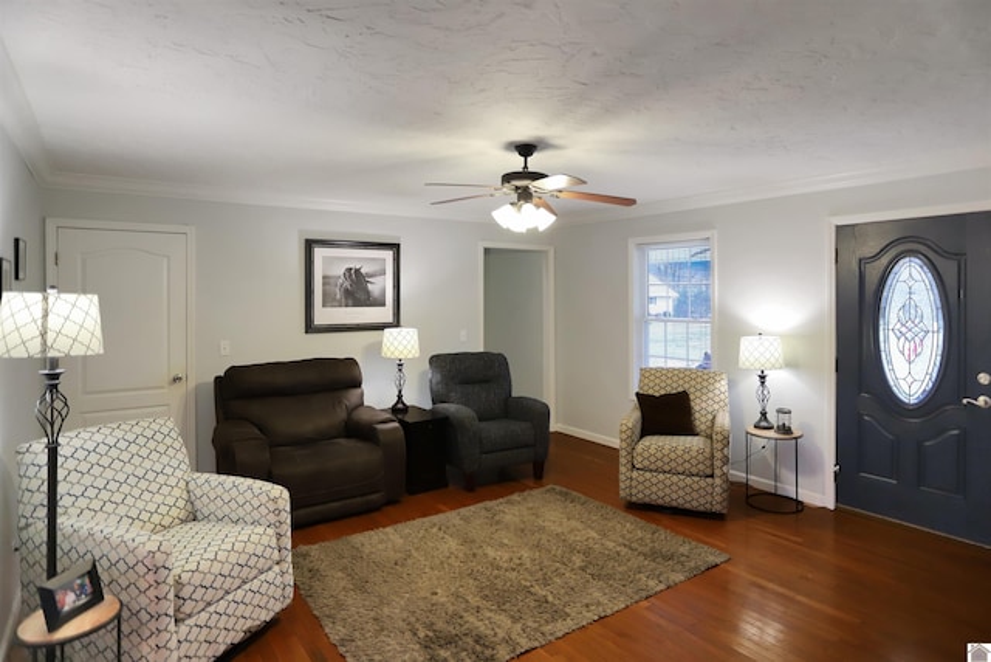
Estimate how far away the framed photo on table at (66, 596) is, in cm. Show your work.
Edge pixels: (42, 610), (100, 578)
Physical span ≈ 21.6 cm
Span in pixels = √((100 − 42)² + (610 − 578)²) = 66 px
Focal length ≈ 590 px
Distance from the camera = focal length × physical span ÷ span in pixels = 590 × 21.6 ÷ 66 = 193.1 cm
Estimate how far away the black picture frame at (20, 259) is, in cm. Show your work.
Edge pixels: (19, 237), (19, 281)
Physical span ≈ 20.8 cm
Span in pixels = 281 − 237 = 44 px
Distance from the camera = focal length × physical span ÷ span in pixels = 590 × 20.8 ÷ 44 = 278.9 cm
